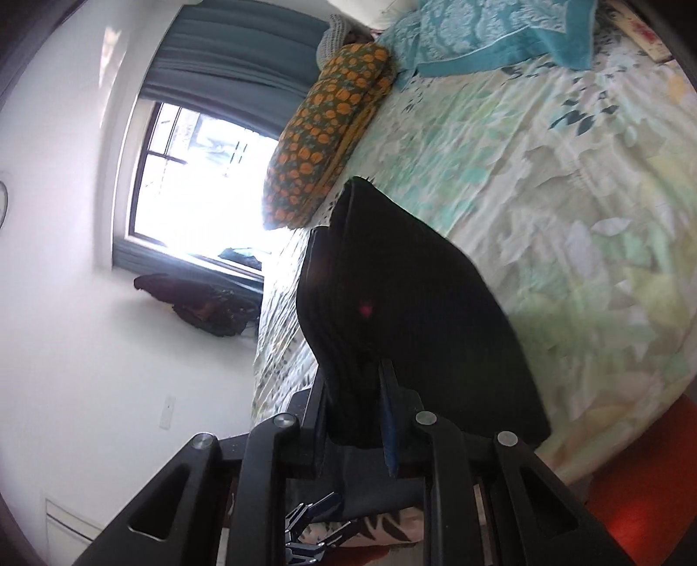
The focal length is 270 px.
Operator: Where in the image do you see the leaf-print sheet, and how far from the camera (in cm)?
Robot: <566, 196>, 18 centimetres
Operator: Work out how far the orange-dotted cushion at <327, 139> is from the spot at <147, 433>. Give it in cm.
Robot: About 244 centimetres
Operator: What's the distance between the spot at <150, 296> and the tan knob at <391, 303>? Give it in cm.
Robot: Tan knob not found
